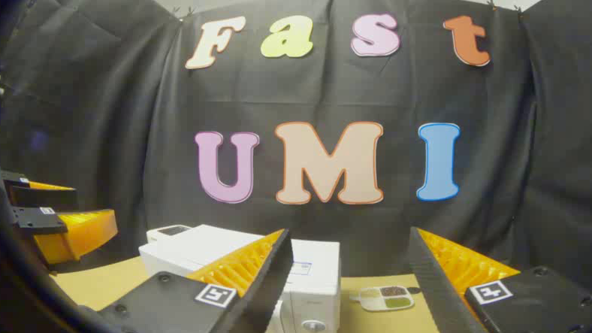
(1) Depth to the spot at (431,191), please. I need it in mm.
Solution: It's about 724 millimeters away.
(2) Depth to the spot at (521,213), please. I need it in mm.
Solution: It's about 650 millimeters away.
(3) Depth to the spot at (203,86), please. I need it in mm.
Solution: It's about 893 millimeters away.
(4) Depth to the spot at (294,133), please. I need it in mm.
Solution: It's about 805 millimeters away.
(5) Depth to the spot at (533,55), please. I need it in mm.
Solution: It's about 530 millimeters away.
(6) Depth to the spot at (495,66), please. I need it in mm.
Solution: It's about 627 millimeters away.
